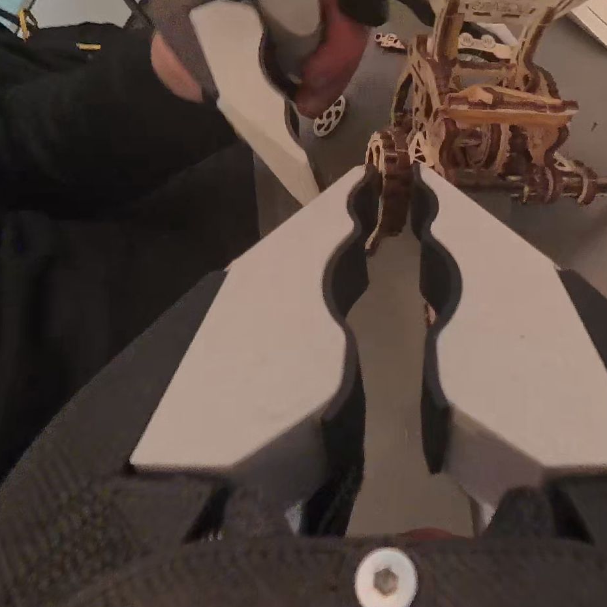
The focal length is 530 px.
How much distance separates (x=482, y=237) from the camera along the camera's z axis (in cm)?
9.7

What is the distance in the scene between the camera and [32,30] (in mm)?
1400

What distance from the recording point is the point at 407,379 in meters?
0.23

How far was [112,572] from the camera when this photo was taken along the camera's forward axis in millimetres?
62

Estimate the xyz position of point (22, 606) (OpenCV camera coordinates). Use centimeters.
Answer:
(-2.5, 2.8, 6.2)

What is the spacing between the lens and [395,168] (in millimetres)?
141

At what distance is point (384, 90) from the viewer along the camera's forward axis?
0.30m

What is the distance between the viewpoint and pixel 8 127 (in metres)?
0.42

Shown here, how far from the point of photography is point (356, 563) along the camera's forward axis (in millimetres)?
56

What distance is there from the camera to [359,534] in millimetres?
228
